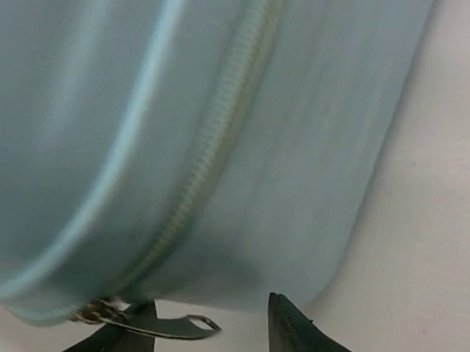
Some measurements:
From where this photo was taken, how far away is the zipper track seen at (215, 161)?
5 in

